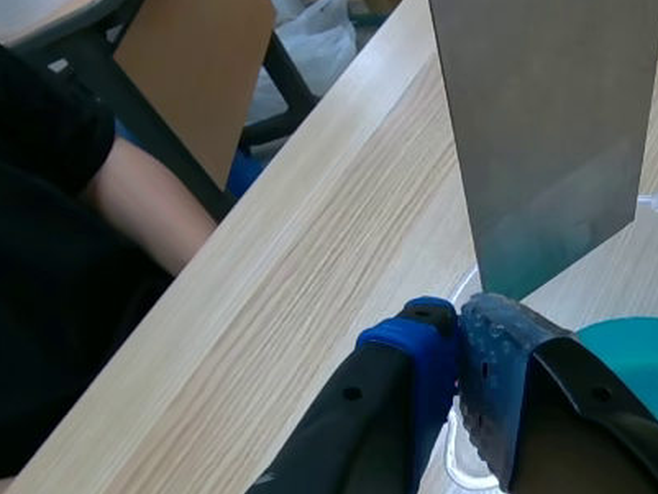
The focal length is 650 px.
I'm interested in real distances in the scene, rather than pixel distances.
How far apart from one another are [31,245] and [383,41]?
0.32m

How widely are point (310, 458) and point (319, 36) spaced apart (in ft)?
6.66

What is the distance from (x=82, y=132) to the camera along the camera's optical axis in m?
0.67

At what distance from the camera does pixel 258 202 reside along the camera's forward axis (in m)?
0.44

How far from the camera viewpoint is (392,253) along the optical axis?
34.7 centimetres

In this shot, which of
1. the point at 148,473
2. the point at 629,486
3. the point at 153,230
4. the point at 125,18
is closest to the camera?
the point at 629,486

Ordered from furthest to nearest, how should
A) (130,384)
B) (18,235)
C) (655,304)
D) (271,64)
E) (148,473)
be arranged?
(271,64) → (18,235) → (130,384) → (148,473) → (655,304)

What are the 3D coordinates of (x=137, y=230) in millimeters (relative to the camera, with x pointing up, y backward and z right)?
(14, -653, -184)

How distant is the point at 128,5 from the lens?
109.4 cm

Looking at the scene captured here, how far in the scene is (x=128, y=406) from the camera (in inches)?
14.56

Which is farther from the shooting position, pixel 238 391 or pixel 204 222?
pixel 204 222

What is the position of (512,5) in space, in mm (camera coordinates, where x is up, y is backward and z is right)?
(39, -103, 29)

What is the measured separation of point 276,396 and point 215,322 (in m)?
0.08

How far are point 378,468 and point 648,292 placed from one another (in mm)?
157

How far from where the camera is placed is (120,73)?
3.534ft

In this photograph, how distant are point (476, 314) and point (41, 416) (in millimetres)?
488

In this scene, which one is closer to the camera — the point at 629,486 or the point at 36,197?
the point at 629,486

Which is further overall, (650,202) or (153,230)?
(153,230)

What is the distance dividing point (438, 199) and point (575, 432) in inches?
11.57

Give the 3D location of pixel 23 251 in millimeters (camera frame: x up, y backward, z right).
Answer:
(-5, -541, -240)

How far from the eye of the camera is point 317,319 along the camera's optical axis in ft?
1.12

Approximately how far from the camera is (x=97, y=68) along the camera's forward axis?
1.07 m

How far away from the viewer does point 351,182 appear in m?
0.41
